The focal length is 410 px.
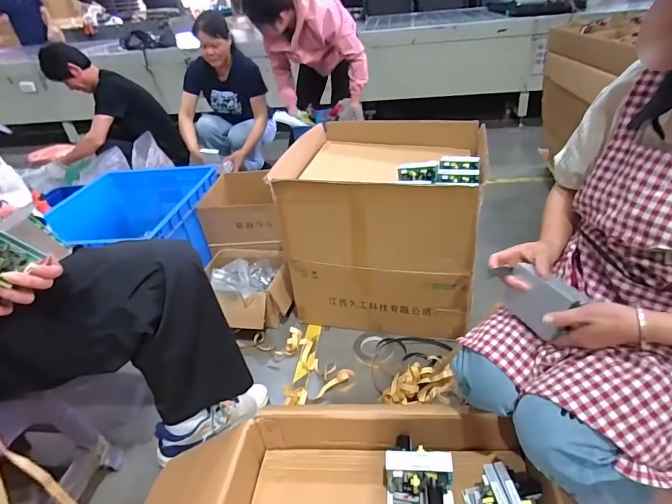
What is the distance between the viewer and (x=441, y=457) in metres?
0.692

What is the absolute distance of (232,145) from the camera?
7.404 ft

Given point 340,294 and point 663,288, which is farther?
point 340,294

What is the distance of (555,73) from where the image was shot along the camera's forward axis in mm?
1730

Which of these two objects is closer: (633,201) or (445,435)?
(633,201)

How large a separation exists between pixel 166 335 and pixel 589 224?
2.594 ft

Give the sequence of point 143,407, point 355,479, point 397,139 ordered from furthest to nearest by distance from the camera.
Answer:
point 397,139 > point 143,407 > point 355,479

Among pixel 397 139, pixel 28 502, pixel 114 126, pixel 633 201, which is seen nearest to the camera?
pixel 633 201

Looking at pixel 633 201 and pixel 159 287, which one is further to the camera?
pixel 159 287

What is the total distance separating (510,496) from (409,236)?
0.632m

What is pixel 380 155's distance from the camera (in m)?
1.514

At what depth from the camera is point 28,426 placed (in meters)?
0.833

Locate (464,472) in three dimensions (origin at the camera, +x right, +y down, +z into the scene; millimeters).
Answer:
(237, 405, 740)

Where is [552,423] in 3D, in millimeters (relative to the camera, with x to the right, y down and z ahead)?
(296, 234, 543)

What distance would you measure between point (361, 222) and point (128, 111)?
1694 millimetres

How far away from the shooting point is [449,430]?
74.2 cm

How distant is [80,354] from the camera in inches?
31.55

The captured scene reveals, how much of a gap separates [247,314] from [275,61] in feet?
4.131

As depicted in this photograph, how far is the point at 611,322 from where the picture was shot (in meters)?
0.539

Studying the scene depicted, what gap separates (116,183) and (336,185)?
1.046 m

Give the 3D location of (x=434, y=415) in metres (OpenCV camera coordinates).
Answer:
(0.185, 0.306, 0.760)

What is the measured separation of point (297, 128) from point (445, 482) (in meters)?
1.616

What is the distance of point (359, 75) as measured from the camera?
1.848 m
